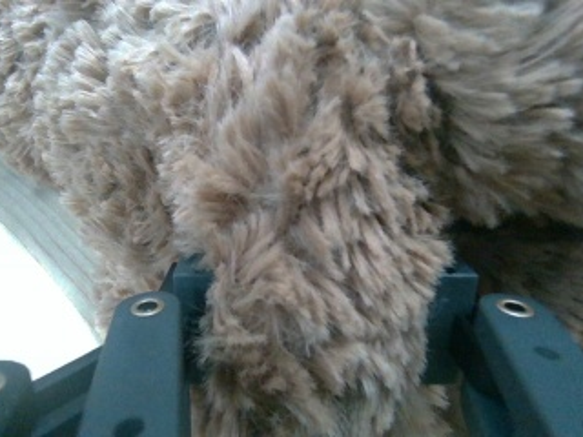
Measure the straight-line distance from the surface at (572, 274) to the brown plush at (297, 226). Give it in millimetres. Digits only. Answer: 63
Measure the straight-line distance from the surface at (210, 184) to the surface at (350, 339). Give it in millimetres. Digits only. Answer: 40
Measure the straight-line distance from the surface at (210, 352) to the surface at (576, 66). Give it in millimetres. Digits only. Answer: 82
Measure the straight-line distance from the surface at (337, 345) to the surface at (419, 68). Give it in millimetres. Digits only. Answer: 52
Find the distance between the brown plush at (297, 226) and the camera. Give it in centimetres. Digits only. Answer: 7.5
